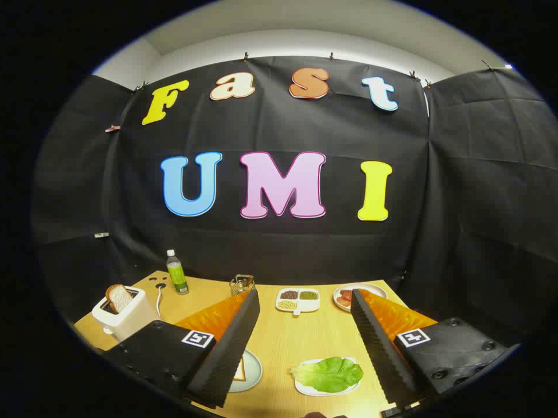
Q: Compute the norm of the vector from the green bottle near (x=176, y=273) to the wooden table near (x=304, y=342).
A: 0.547 meters
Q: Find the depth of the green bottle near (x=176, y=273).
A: 0.642 meters
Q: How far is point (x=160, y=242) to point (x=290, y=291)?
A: 0.729 meters
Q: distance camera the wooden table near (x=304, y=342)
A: 0.389 meters
